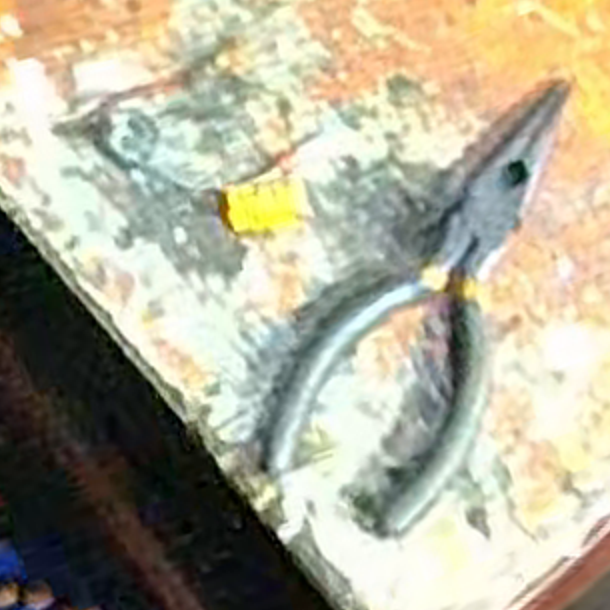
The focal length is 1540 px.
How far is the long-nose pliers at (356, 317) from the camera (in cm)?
44.5
